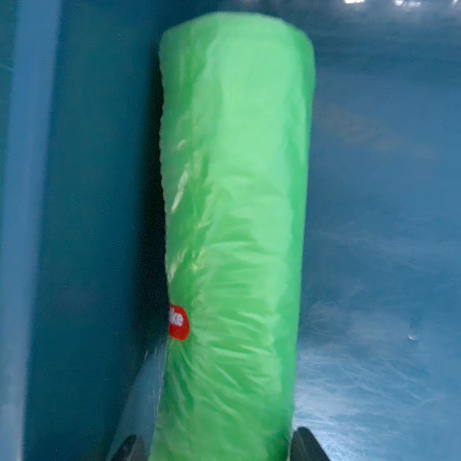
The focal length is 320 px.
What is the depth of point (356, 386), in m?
0.123
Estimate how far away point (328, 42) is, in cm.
10.7
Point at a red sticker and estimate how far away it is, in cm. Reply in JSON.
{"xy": [178, 318], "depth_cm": 8.7}
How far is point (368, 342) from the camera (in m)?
0.120
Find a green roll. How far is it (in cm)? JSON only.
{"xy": [238, 72], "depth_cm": 7.5}
